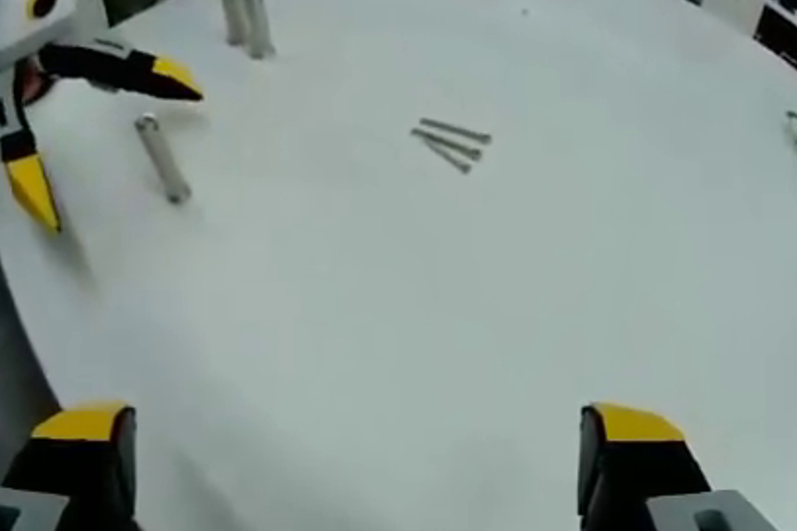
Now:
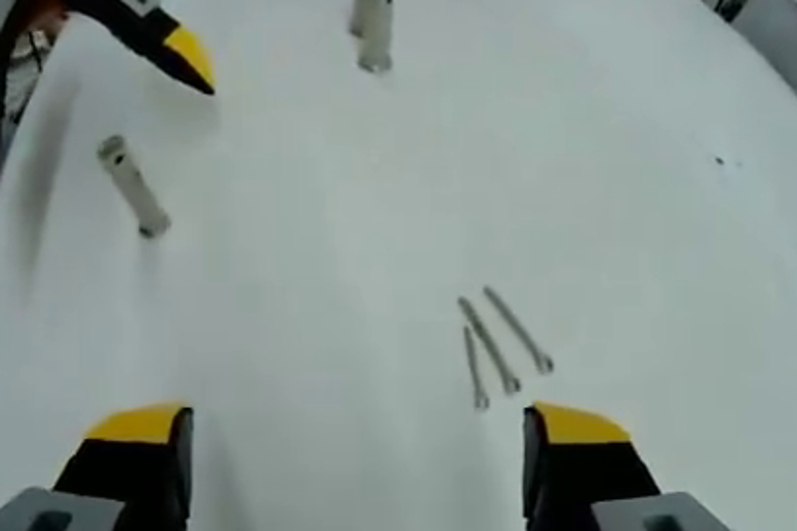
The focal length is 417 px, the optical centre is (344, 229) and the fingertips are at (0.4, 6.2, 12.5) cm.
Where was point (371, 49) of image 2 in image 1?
[257, 45]
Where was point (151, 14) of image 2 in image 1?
[131, 55]
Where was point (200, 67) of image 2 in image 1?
[187, 81]
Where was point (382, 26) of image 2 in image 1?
[262, 23]
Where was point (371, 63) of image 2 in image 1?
[262, 53]
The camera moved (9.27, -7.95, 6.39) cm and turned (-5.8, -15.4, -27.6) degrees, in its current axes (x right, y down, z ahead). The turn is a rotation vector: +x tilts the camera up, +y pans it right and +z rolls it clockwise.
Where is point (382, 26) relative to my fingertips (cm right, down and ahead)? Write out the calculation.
Match in image 1: (262, 23)
Lens distortion: noticeable, but triangulation still works here
Corrected for the turn = (262, 23) rotated by (5.8, 15.4, 27.6) degrees = (493, -23)
Disparity in x = 493 − 382 = 111 px
Pixels from centre = 493 − 344 = 149 px
Depth = (focal length × move right − pixels from centre × move ahead) ÷ disparity = (417 × 9.27 − 149 × 6.39) ÷ 111 = (3865.59 − 952.11) ÷ 111 = 2913.48 ÷ 111 = 26.2 cm
Right of the camera ≈ 2.6 cm
Down from the camera ≈ -13.9 cm
From the fingertips = (right, down, depth) − fingertips = (2.6, -13.9, 26.2) − (0.4, 6.2, 12.5) = (2.2, -20.1, 13.7) cm
Between the fingers? no
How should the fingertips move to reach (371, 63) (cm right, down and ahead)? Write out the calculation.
Match in image 1: (262, 53)
Lens distortion: small
Corrected for the turn = (262, 53) rotated by (5.8, 15.4, 27.6) degrees = (477, 8)
Disparity in x = 477 − 371 = 106 px
Pixels from centre = 477 − 344 = 133 px
Depth = (focal length × move right − pixels from centre × move ahead) ÷ disparity = (417 × 9.27 − 133 × 6.39) ÷ 106 = (3865.59 − 849.87) ÷ 106 = 3015.72 ÷ 106 = 28.5 cm
Right of the camera ≈ 1.9 cm
Down from the camera ≈ -12.0 cm
From the fingertips = (right, down, depth) − fingertips = (1.9, -12.0, 28.5) − (0.4, 6.2, 12.5) = (1.5, -18.2, 16.0) cm
Between the fingers? no
